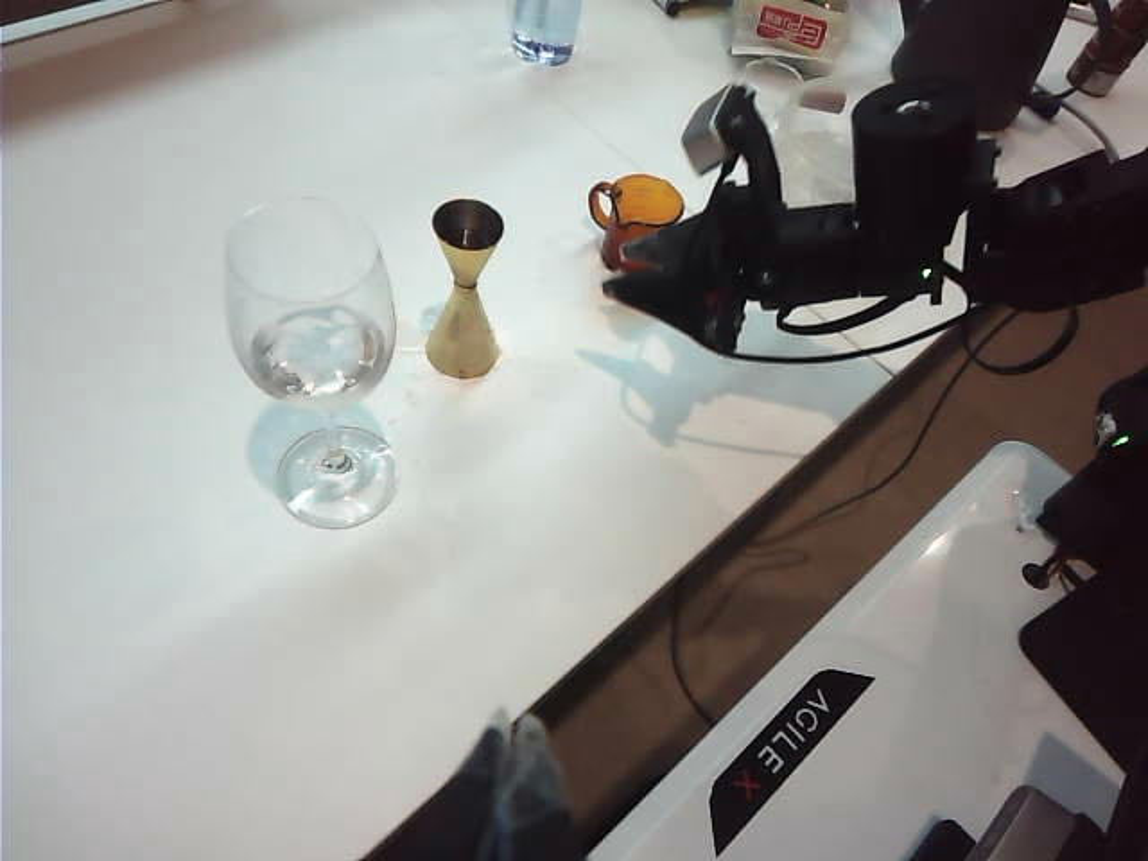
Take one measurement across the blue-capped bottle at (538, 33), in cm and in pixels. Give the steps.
Physical size ≈ 6.4 cm
Endpoints: (510, 33), (576, 33)
Size in the image = 576 − 510 = 66 px
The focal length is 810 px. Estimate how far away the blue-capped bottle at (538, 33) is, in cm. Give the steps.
Distance = focal length × physical size / size in the image = 810 × 6.4 / 66 = 78.5 cm
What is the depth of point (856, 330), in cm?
67.8
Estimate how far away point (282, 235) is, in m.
0.378
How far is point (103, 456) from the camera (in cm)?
50.7
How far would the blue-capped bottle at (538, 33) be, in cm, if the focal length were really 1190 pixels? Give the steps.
Distance = focal length × physical size / size in the image = 1190 × 6.4 / 66 = 115.4 cm
